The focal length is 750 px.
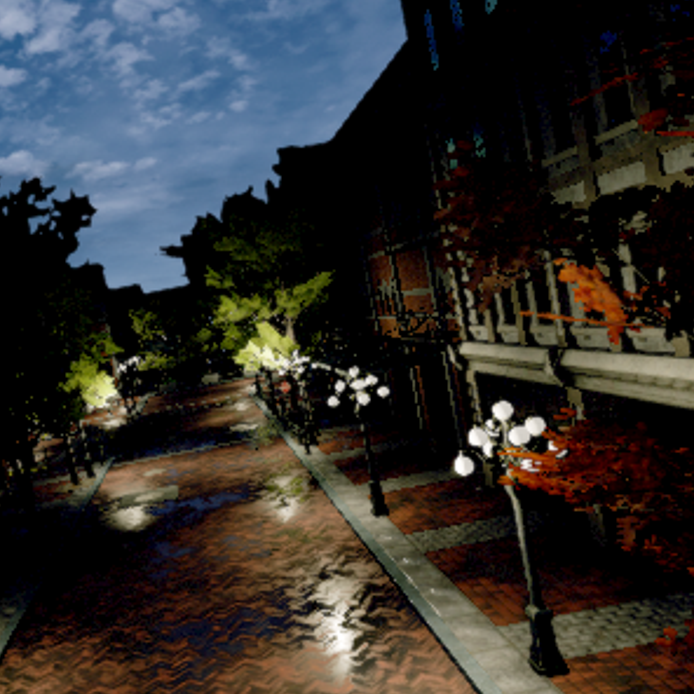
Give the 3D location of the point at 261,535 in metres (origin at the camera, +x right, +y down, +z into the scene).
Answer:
(-2.28, 4.84, 18.96)

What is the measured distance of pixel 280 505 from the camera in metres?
21.6

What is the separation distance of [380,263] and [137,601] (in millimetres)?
18019

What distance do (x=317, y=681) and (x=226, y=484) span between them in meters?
14.4

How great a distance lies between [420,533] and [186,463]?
50.5ft

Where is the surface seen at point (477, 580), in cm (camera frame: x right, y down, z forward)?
(218, 424, 1424)

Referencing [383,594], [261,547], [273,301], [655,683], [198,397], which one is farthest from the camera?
[198,397]

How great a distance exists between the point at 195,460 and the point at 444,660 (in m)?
20.2

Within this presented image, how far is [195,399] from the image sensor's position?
53692 mm

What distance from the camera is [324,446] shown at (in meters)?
28.4

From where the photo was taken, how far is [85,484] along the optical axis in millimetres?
28275

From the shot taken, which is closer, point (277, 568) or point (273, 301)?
point (277, 568)

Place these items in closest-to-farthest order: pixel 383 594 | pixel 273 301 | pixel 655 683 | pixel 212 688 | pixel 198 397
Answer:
pixel 655 683, pixel 212 688, pixel 383 594, pixel 273 301, pixel 198 397

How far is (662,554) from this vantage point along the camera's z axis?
752 centimetres

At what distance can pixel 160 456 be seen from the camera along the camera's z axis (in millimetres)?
32699

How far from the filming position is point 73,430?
47.1 metres

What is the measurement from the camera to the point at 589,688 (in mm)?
10368

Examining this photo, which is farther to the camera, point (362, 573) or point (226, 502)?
point (226, 502)

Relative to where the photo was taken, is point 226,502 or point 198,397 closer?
point 226,502

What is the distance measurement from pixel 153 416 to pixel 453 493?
105ft

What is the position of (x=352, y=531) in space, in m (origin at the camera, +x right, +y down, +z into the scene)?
(-0.01, 4.46, 18.36)

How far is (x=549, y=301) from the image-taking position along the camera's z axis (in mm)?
15437

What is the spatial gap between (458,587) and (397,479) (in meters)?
8.07
